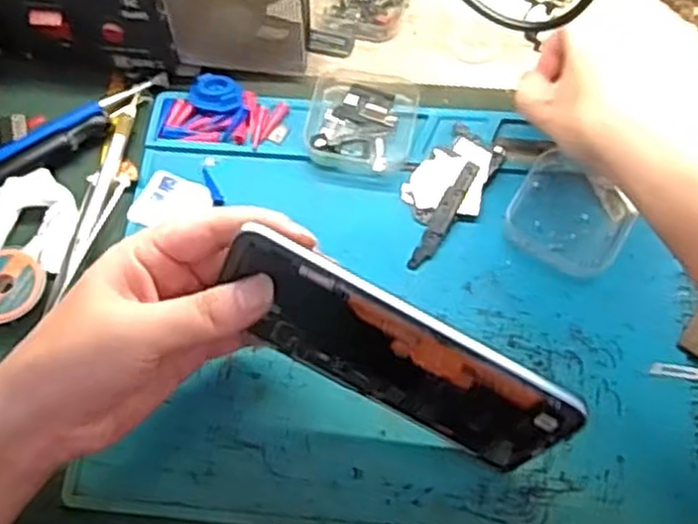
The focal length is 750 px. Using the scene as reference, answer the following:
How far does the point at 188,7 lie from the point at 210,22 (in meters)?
0.01

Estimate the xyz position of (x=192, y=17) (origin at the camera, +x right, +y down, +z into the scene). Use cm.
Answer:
(-9.1, -14.3, 43.5)

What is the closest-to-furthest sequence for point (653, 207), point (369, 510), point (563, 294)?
1. point (653, 207)
2. point (369, 510)
3. point (563, 294)

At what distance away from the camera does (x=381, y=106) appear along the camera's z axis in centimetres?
45.5

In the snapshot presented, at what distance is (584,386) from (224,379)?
18.7 cm

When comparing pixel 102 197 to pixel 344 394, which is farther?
pixel 102 197

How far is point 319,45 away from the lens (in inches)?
19.07

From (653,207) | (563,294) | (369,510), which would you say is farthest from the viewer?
(563,294)

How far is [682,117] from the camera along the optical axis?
32.0cm

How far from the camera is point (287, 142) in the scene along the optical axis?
0.45 metres

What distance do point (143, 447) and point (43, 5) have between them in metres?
0.25

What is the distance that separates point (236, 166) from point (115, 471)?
18.6 centimetres

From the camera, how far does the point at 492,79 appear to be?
0.47 m

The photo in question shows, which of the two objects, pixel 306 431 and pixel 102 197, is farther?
pixel 102 197

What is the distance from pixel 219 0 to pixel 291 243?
19.2 centimetres

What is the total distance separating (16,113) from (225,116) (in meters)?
0.13

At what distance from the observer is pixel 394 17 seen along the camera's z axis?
492mm

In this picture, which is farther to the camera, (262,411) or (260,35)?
(260,35)

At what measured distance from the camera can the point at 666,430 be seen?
1.229 feet

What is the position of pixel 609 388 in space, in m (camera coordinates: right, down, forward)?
(0.134, 0.065, 0.384)

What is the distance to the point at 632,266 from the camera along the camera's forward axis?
1.333 feet

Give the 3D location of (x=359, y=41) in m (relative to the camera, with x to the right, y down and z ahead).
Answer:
(0.007, -0.145, 0.492)

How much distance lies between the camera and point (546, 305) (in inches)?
15.97
